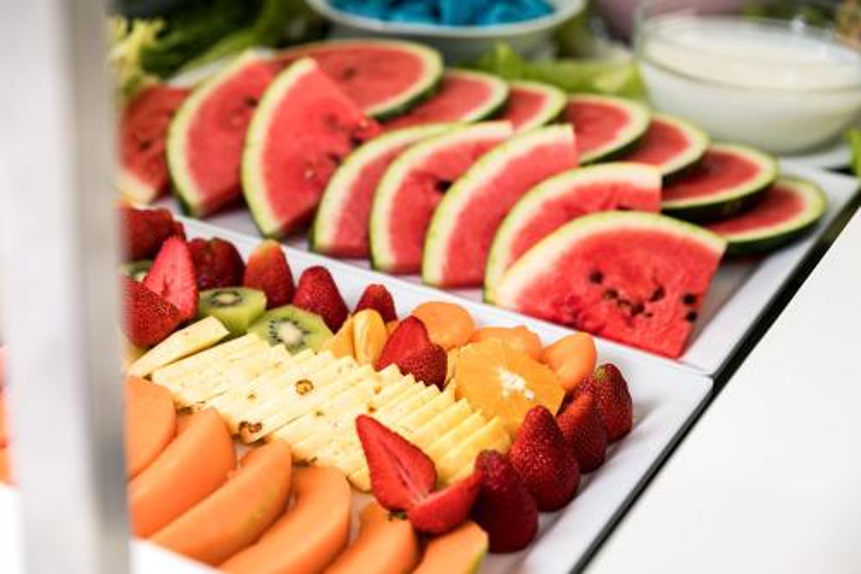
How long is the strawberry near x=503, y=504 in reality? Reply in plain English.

44 millimetres end to end.

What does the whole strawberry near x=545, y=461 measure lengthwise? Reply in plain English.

45 millimetres or so.

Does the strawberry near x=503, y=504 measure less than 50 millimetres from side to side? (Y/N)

Y.

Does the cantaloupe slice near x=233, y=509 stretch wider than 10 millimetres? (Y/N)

Y.

